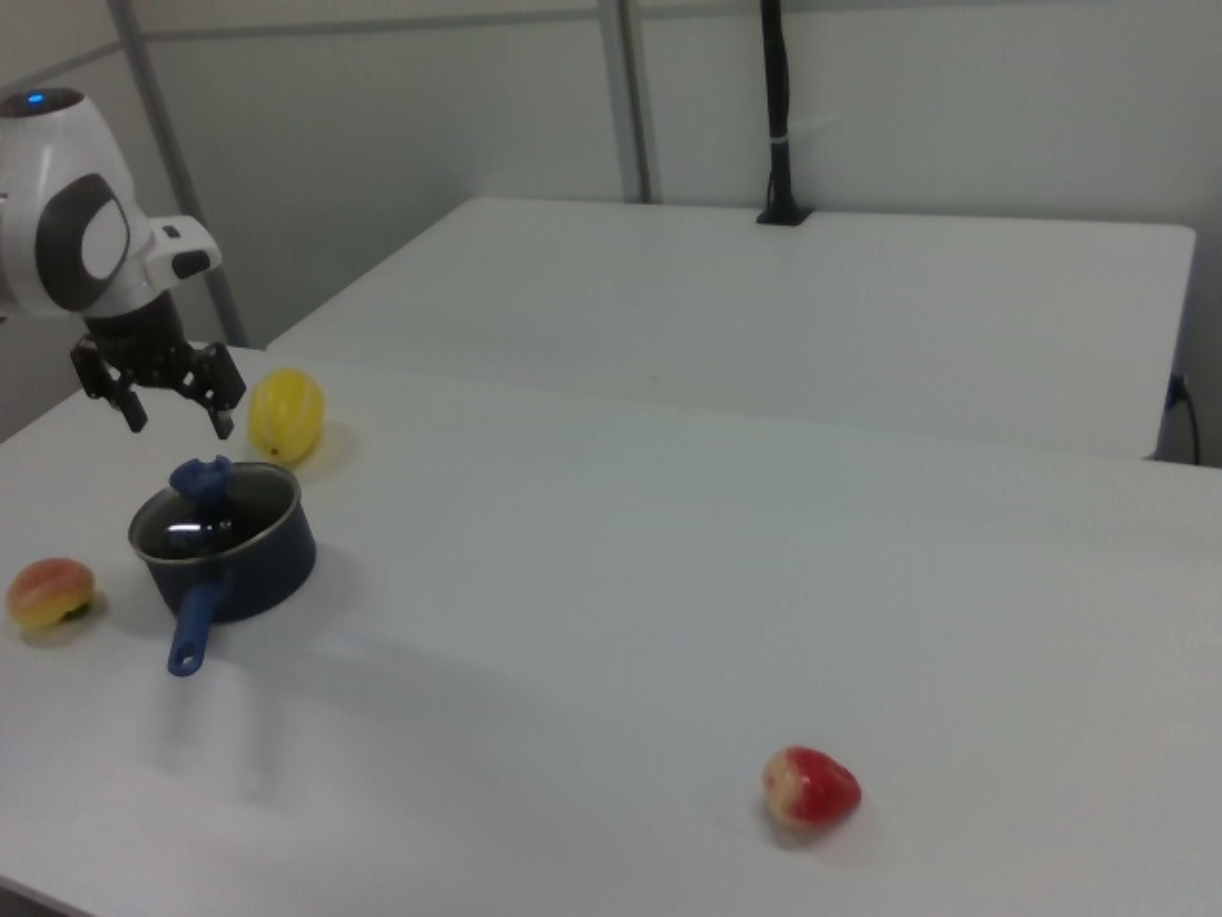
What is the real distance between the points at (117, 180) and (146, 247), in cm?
6.4
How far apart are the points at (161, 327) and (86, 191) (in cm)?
17.1
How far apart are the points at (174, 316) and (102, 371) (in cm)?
12.3
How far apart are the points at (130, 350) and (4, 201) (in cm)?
19.8
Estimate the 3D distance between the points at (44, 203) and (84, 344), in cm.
25.2
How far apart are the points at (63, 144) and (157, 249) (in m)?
0.128
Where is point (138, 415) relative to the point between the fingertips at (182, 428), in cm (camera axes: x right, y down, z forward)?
-4.3, -1.3, 0.0
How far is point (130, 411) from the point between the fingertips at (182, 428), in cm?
4.9
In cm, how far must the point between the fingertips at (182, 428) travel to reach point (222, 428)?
5.1
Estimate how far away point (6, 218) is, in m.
0.832
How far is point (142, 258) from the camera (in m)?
0.968
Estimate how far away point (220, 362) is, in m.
1.057
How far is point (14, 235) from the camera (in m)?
0.830
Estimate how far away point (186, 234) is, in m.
1.011
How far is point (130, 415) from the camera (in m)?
1.117
